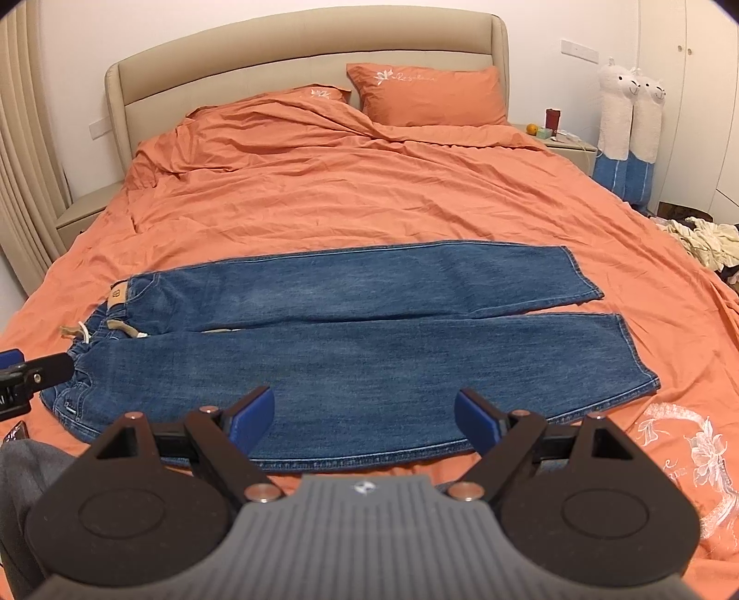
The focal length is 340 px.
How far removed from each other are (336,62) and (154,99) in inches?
34.27

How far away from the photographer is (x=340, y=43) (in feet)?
3.89

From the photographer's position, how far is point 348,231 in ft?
2.28

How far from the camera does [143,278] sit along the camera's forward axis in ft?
1.90

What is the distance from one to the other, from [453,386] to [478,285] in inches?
8.58

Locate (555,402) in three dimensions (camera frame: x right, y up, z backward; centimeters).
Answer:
(23.8, -11.6, -37.6)

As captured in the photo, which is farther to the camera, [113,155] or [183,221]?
[113,155]

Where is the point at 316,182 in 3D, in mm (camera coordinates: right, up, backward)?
(-140, 354, -888)

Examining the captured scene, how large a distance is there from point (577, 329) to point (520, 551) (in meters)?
0.51

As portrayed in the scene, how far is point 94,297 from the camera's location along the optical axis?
571mm

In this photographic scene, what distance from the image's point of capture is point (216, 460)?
0.07m

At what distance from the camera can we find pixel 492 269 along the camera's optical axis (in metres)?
0.59

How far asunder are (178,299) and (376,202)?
1.599ft

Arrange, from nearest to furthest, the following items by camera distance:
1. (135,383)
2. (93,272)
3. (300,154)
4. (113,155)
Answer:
(135,383)
(93,272)
(300,154)
(113,155)

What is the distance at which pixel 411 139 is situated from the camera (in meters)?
1.11

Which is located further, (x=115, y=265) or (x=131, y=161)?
(x=131, y=161)

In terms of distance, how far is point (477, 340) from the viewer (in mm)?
455

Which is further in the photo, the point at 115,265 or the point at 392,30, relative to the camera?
the point at 392,30

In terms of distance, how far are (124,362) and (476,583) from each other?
1.765 ft

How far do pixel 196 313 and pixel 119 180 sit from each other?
158.0 cm

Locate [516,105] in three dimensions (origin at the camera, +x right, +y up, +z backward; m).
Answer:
(0.812, 1.123, -1.493)

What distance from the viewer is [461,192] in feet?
2.66

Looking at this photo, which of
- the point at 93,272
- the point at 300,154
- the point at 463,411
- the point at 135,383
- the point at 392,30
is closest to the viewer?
the point at 463,411
